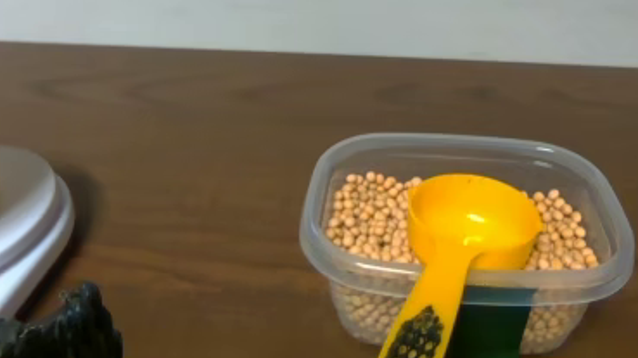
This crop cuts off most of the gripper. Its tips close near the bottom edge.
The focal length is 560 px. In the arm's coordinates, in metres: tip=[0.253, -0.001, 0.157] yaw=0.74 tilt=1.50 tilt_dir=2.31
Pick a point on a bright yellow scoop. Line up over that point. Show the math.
Bright yellow scoop: pixel (443, 270)
Spot straight below the gripper: below the image
Offset right in the image ~ 0.027 m
Offset up in the image ~ 0.113 m
Image right, in the arm's axes = (cos(yaw), sin(yaw)) = (cos(0.74), sin(0.74)) = (0.738, 0.674)
Image up, in the arm's axes = (-sin(yaw), cos(yaw)) = (-0.674, 0.738)
Move = offset right * image right + offset up * image up = 0.027 * (0.738, 0.674) + 0.113 * (-0.674, 0.738) = (-0.056, 0.102) m
New position = tip + move = (0.253, -0.001) + (-0.056, 0.102) = (0.197, 0.101) m
Length of the move = sqrt((-0.056)**2 + 0.102**2) = 0.116 m
Lined up before the move (within 0.02 m)? 0.116 >= 0.02, so no
